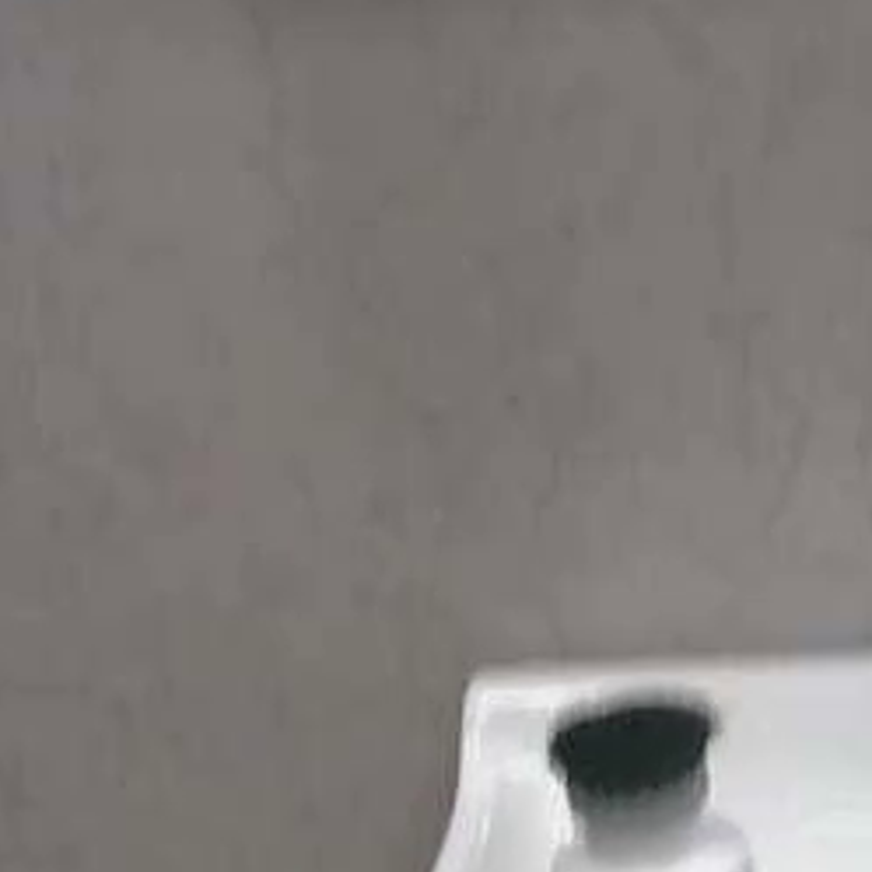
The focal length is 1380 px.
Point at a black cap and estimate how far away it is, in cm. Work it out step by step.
Position in the image: (632, 751)
Edge pixels: (555, 762), (708, 740)
Size in pixels = √((708 − 555)² + (762 − 740)²) = 155 px
Real size ≈ 2.8 cm
Depth = focal length × real size ÷ size in pixels = 1380 × 2.8 ÷ 155 = 24.9 cm
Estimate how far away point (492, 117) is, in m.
0.453
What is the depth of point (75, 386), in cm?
50.4
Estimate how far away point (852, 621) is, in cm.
49.3
